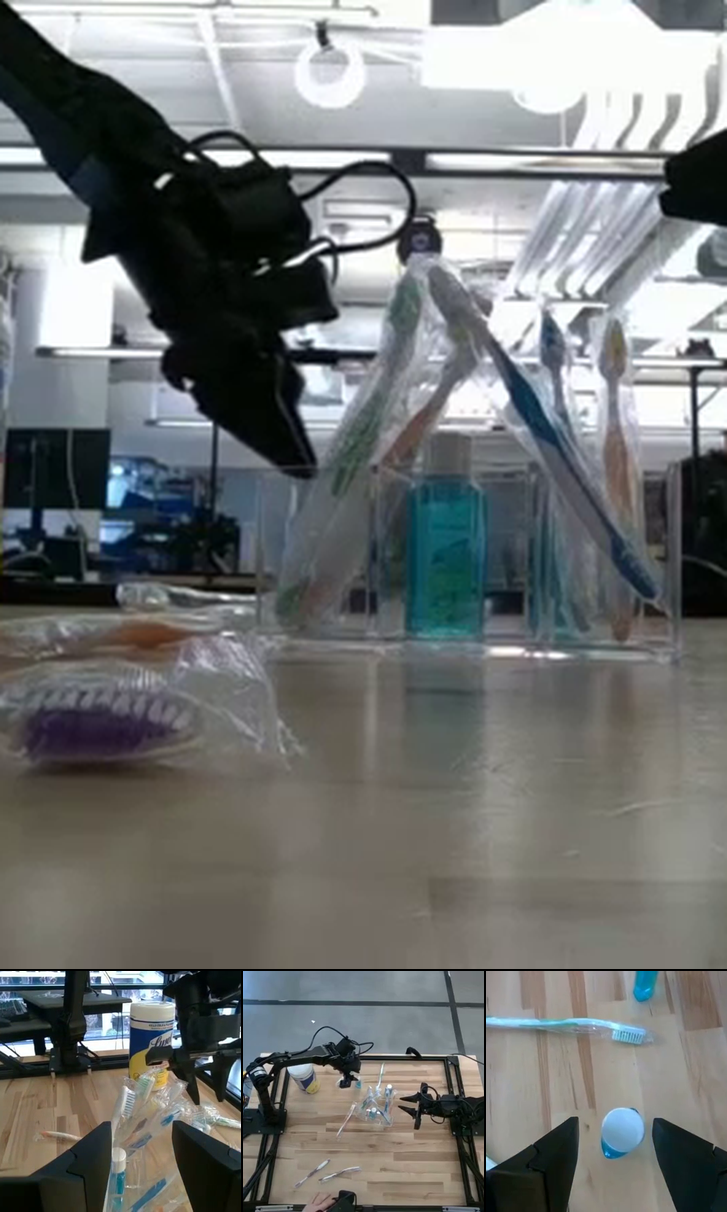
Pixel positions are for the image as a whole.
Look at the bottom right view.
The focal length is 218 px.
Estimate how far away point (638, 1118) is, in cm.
11.2
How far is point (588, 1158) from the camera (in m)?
0.194
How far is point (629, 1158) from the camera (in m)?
0.192
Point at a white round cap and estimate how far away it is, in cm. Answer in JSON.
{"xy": [621, 1132], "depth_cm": 11.1}
